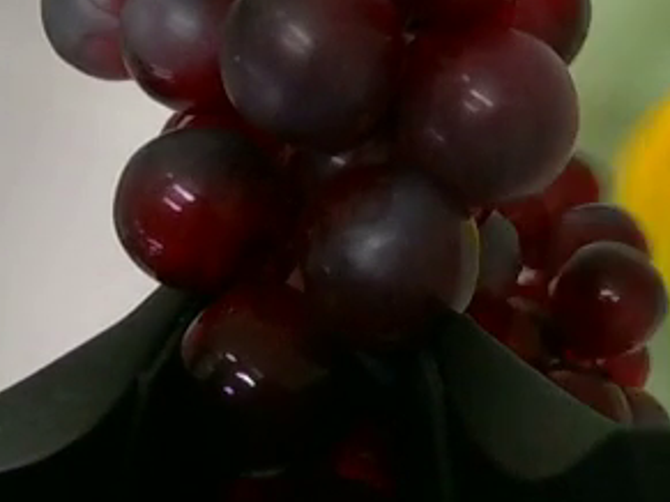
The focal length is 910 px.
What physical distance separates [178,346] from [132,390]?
16 millimetres

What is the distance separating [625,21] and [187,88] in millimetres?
258

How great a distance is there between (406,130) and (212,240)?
0.090 feet

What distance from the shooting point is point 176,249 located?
0.113 meters

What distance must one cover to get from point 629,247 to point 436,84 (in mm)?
56

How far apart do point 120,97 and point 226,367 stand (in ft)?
1.261

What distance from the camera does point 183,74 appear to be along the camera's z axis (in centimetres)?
11.5

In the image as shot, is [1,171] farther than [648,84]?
Yes

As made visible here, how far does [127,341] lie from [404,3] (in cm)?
5.1

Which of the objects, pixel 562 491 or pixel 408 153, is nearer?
pixel 562 491

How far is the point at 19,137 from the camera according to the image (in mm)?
494

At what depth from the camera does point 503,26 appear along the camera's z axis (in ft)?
0.360

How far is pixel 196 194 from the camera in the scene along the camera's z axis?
0.111 metres

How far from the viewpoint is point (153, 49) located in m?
0.116

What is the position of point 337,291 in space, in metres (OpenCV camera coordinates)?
(0.000, 0.004, 0.105)

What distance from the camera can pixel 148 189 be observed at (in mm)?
113

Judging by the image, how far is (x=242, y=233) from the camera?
112 mm

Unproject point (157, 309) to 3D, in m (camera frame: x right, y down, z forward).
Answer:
(-0.022, 0.007, 0.113)

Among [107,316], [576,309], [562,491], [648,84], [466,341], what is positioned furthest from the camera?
[107,316]

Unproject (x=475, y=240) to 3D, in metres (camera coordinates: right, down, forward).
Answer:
(0.017, -0.001, 0.109)

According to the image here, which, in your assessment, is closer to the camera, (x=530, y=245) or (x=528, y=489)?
(x=528, y=489)

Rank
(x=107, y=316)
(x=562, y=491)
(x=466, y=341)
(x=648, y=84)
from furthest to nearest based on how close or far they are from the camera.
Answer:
(x=107, y=316) → (x=648, y=84) → (x=466, y=341) → (x=562, y=491)

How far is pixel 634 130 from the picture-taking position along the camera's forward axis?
34.9 cm
